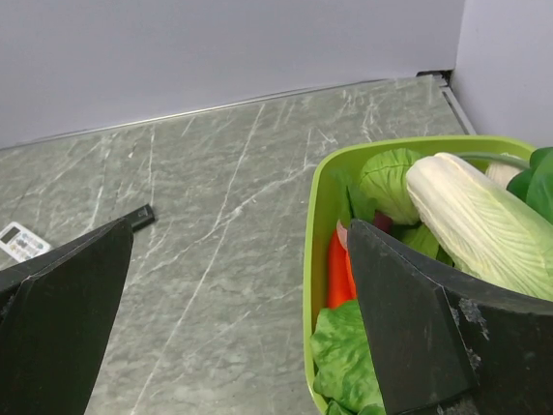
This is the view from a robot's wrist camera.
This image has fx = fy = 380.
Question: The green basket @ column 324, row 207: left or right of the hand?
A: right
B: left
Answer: A

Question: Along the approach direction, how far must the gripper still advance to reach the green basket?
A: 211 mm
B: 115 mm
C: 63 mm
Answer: A

